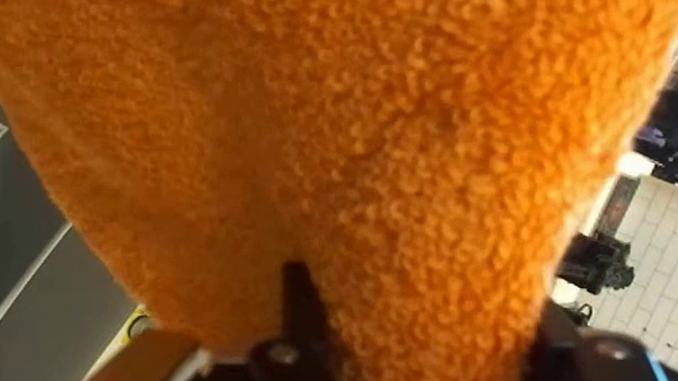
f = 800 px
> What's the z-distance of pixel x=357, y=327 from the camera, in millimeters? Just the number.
134
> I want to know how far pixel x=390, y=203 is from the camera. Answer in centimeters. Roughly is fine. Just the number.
13
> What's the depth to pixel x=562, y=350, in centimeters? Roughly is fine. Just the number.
13
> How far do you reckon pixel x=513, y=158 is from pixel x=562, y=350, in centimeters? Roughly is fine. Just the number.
3
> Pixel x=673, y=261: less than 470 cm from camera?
Yes.
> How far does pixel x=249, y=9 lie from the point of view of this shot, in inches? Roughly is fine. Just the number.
5
